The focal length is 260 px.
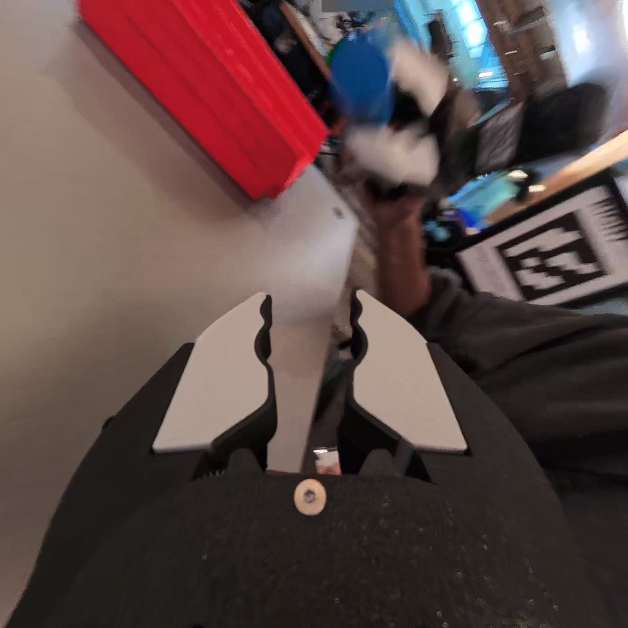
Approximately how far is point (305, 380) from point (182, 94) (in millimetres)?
375

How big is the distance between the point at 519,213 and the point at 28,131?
0.769 meters

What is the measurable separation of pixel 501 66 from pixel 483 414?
7.258 m

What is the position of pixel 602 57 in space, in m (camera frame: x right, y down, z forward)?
(2.967, -2.638, 2.705)

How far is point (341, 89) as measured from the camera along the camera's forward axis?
126 millimetres

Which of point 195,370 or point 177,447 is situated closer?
point 177,447

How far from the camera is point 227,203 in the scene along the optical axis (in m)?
0.349

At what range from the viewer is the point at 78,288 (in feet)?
0.616

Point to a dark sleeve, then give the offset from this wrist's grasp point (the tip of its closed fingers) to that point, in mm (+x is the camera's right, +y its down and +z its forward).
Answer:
[510, 356], offset (285, 71, 238)

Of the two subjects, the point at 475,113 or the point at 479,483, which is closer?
the point at 479,483

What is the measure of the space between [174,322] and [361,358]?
19.6cm

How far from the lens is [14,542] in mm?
125

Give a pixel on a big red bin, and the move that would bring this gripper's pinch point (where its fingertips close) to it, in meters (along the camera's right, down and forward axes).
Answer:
[203, 98], offset (-0.130, -0.247, 0.171)

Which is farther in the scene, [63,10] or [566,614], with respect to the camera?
[63,10]

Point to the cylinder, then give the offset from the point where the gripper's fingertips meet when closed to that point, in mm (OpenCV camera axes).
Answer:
(360, 84), offset (23, -98, -19)

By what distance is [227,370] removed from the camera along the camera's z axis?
0.081 metres

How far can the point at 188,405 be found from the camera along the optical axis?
7.1 cm

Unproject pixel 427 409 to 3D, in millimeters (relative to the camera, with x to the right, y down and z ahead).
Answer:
(30, 25, 69)

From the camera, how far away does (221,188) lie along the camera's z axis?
354mm

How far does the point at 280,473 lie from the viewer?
0.788ft
